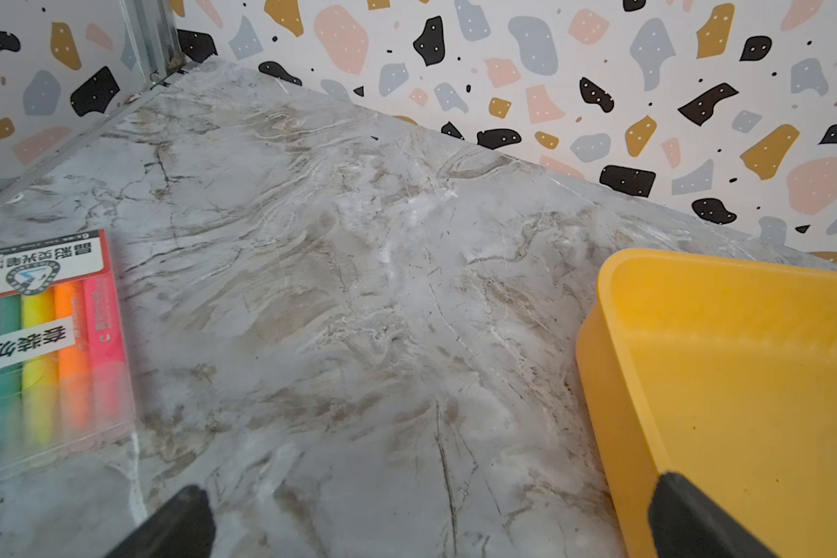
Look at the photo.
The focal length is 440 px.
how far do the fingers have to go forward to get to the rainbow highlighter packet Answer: Still 10.1 cm.
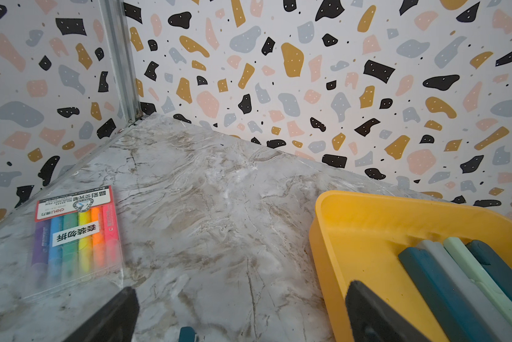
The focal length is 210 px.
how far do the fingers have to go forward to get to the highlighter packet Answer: Still 12.2 cm.
